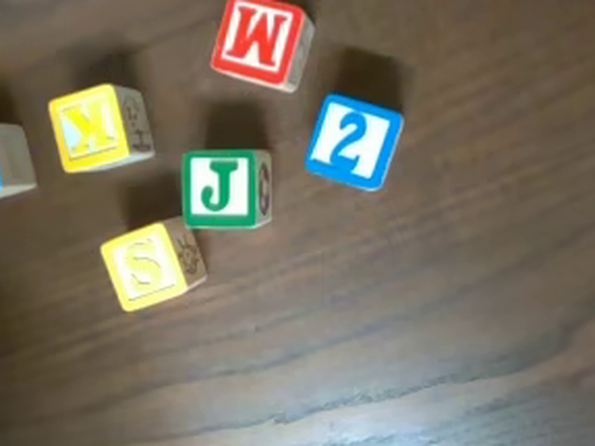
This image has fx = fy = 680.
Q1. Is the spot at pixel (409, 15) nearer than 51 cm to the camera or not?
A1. Yes

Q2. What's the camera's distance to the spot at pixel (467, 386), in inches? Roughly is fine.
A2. Approximately 11 in.

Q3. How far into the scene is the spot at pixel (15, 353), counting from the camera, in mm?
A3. Depth: 316 mm.

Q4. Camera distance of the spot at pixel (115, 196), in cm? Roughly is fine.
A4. Looks like 30 cm.

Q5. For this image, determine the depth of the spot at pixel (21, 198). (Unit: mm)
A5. Roughly 308 mm from the viewpoint.

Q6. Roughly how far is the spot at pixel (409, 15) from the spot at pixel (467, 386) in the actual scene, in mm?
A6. They're about 153 mm apart.

